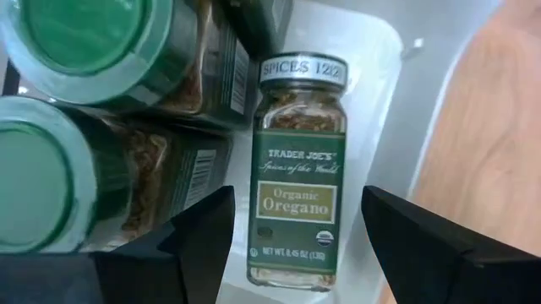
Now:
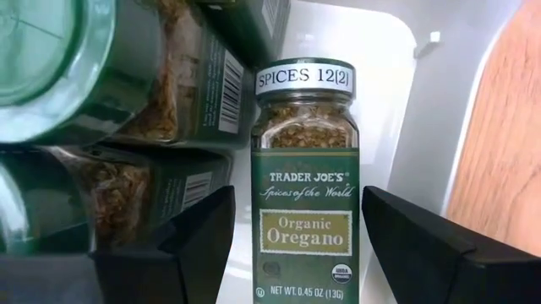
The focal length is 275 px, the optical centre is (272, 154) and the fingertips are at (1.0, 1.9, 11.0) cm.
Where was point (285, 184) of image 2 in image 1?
[281, 160]
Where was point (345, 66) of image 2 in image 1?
[339, 61]
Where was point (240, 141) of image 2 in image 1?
[245, 121]
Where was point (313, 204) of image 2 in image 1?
[304, 178]
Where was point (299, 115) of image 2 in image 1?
[297, 101]
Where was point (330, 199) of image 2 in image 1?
[318, 175]
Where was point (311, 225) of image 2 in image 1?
[301, 196]
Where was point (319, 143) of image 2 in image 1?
[313, 126]
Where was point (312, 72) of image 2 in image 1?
[311, 64]
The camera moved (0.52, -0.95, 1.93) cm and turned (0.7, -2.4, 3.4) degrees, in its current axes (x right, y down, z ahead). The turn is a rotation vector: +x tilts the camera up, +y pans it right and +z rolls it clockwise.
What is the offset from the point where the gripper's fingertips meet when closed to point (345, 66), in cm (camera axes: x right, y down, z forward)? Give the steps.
Match in image 1: (339, 61)
Lens distortion: small
With the camera's turn undone = (339, 61) rotated by (-0.7, 2.4, -3.4) degrees = (345, 60)
Shift in y = 60 − 66 = -6 px, too small to triangulate
Depth ≈ 10.1 cm
Right of the camera = (x − centre x) × depth / focal length = (345 − 272) × 10.1 / 275 = 2.7 cm
Down from the camera = (y − centre y) × depth / focal length = (66 − 154) × 10.1 / 275 = -3.2 cm
From the fingertips = (right, down, depth) − fingertips = (2.7, -3.2, 10.1) − (1.0, 1.9, 11.0) = (1.7, -5.1, -0.9) cm
Would the fingertips close on that exact spot? no
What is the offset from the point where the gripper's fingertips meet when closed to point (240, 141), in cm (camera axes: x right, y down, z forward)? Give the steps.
Match in image 1: (245, 121)
Lens distortion: small
With the camera's turn undone = (245, 121) rotated by (-0.7, 2.4, -3.4) degrees = (255, 126)
Shift in x = 255 − 240 = 15 px
Pixels from centre = 255 − 272 = -17 px
Depth = (focal length × move right − pixels from centre × move ahead) / shift = (275 × 0.52 − (-17) × 1.93) / 15 = (143 − (-32.81)) / 15 = 175.81 / 15 = 11.7 cm
Right of the camera = (x − centre x) × depth / focal length = (240 − 272) × 11.7 / 275 = -1.4 cm
Down from the camera = (y − centre y) × depth / focal length = (141 − 154) × 11.7 / 275 = -0.6 cm
From the fingertips = (right, down, depth) − fingertips = (-1.4, -0.6, 11.7) − (1.0, 1.9, 11.0) = (-2.4, -2.5, 0.7) cm
Would the fingertips close on that exact spot? no
